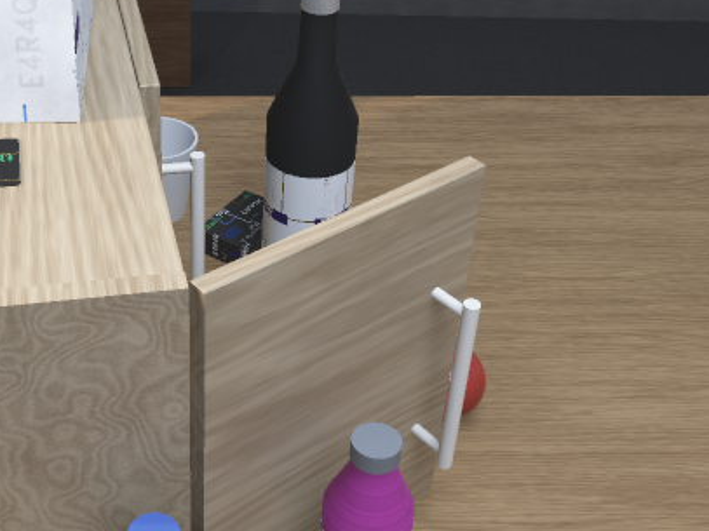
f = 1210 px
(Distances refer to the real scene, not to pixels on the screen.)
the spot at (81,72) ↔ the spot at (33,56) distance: 4.9 cm
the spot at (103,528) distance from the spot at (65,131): 24.9 cm
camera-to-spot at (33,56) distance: 72.7 cm
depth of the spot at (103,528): 72.5 cm
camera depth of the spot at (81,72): 77.1 cm
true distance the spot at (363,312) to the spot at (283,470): 11.8 cm
